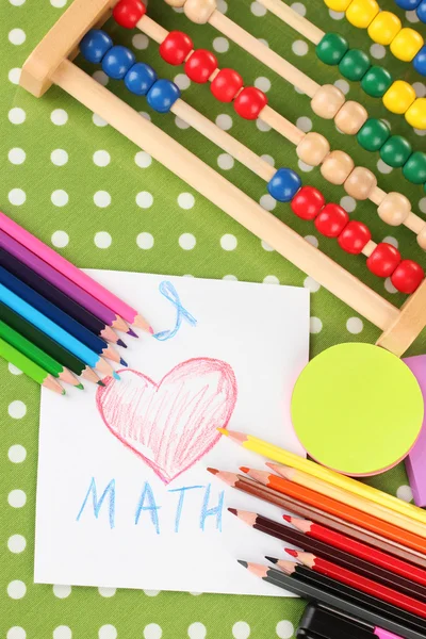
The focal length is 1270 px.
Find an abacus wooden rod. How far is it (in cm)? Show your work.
Pixel: (223, 194)
Endpoints: (56, 69), (392, 322)
Span in pixels = √((392 − 56)² + (322 − 69)²) = 421 px
Real span ≈ 16.3 cm
Depth = focal length × real span / span in pixels = 1270 × 16.3 / 421 = 49.2 cm
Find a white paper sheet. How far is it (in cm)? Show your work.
Pixel: (171, 440)
Endpoints: (98, 584), (248, 283)
Span in pixels = √((248 − 98)² + (584 − 283)²) = 336 px
Real span ≈ 12.8 cm
Depth = focal length × real span / span in pixels = 1270 × 12.8 / 336 = 48.4 cm
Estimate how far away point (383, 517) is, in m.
0.486
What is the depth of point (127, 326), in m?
0.483
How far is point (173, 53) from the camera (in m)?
0.491
